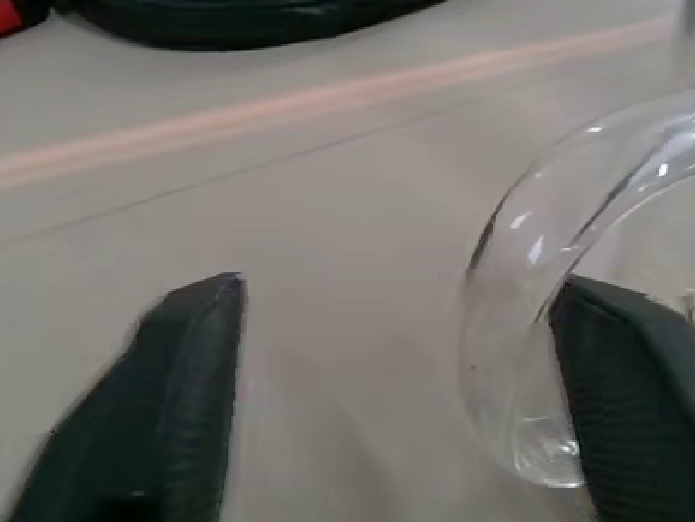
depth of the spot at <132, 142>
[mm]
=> 252 millimeters
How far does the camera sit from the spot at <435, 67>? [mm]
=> 294 millimeters
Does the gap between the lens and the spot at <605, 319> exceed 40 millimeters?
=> Yes
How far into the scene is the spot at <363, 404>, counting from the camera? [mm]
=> 152 millimeters
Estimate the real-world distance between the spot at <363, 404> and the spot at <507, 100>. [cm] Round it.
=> 16 centimeters
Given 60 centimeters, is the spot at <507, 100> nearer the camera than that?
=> Yes
